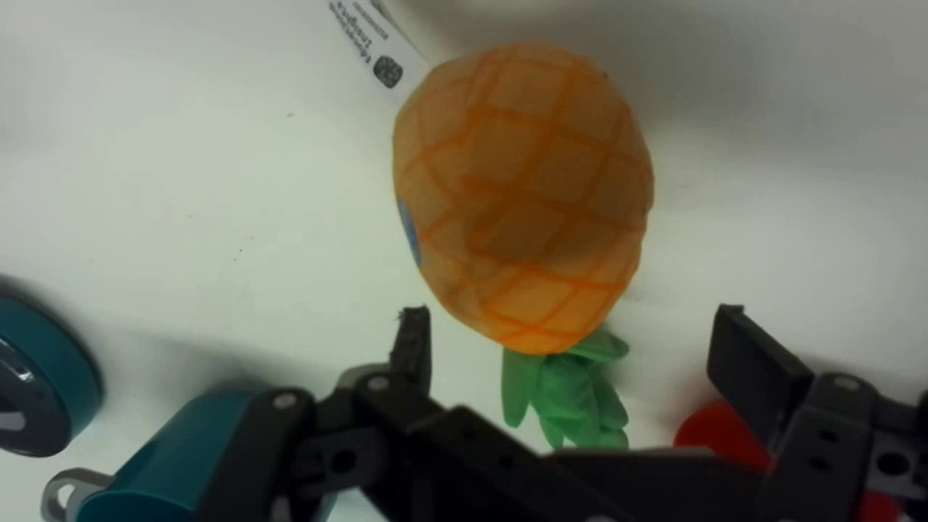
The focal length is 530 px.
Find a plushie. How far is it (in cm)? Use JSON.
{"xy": [525, 196], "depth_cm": 14.2}
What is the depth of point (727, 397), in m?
0.15
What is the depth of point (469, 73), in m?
0.15
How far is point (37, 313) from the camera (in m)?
0.32
